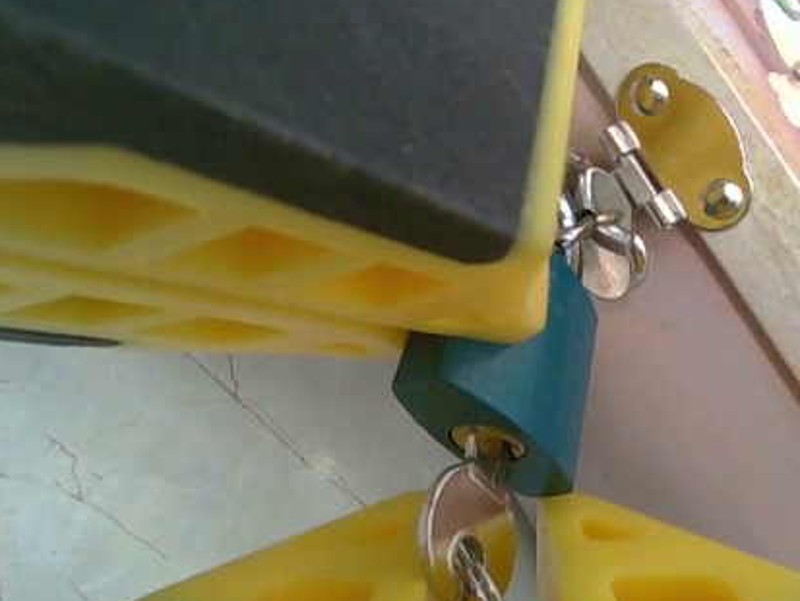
In the end effector's own frame, reaching the tiny blue-bodied padlock near (522, 390) takes a move of 0 cm right, 3 cm up and 1 cm back.
